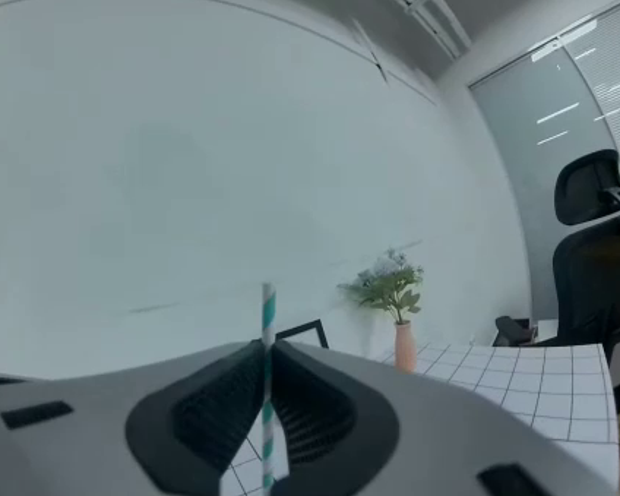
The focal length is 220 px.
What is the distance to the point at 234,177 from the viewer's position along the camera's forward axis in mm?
491

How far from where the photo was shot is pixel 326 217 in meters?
0.65

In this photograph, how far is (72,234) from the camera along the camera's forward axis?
0.27 metres

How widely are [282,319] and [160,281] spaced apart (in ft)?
0.94

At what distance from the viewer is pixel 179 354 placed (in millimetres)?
363

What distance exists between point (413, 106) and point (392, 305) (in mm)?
1411

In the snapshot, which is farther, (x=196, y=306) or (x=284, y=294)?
(x=284, y=294)

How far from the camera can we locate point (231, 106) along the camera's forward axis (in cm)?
51.8

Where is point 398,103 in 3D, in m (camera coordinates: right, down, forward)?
(0.572, -0.865, 1.186)

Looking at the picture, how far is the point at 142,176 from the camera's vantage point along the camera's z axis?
36.4 cm

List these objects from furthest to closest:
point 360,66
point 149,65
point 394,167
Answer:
1. point 360,66
2. point 394,167
3. point 149,65

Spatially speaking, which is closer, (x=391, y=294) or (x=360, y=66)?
(x=391, y=294)

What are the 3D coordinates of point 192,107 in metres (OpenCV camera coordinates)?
(-0.290, -0.362, 0.448)

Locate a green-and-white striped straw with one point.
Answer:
[268, 335]

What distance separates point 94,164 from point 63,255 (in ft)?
0.65

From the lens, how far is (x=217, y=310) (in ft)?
1.39

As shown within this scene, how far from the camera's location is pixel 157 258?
1.202 feet

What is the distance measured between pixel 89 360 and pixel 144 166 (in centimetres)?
41.0
